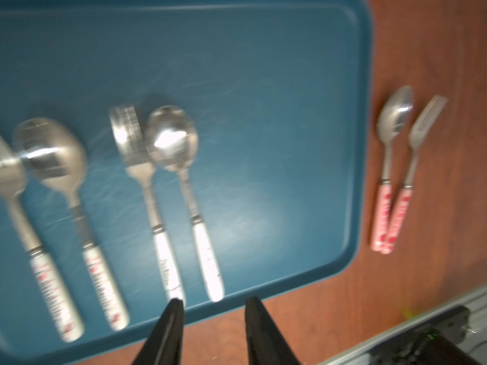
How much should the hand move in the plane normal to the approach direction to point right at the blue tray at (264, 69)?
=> Right 4.0 cm, up 9.1 cm
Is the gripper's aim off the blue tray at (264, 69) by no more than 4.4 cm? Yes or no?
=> No
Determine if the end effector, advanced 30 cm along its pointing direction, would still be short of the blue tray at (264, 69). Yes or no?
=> No
